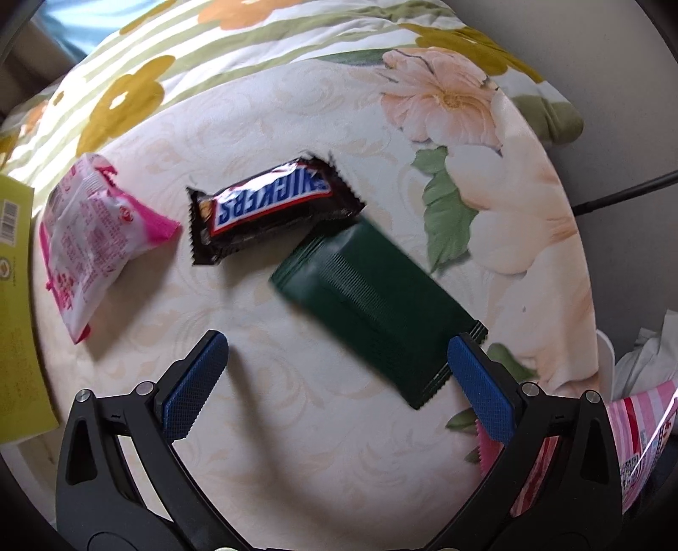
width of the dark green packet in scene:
4.6 centimetres.
